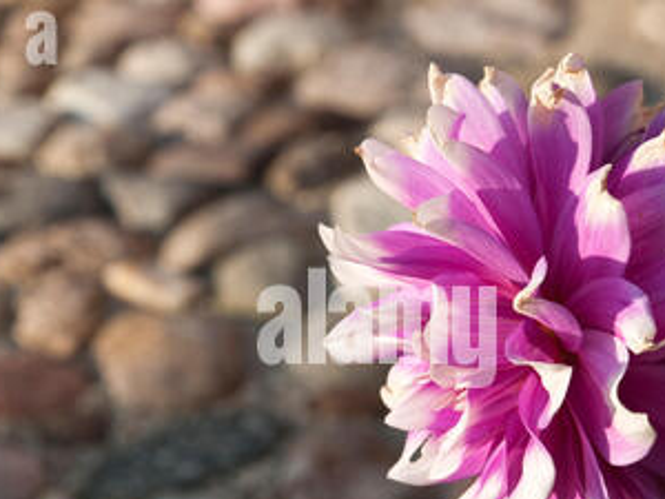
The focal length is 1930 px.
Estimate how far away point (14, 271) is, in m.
1.55
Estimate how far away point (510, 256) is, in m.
0.51
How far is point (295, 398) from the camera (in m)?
1.37
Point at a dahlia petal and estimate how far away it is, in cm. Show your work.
Position in the image: (557, 147)
Edge pixels: (555, 220), (557, 85)
Apparent size = √((557 - 555)² + (220 - 85)²) = 135 px
Physical size ≈ 3.6 cm
Depth = focal length × physical size / apparent size = 1930 × 3.6 / 135 = 51.5 cm
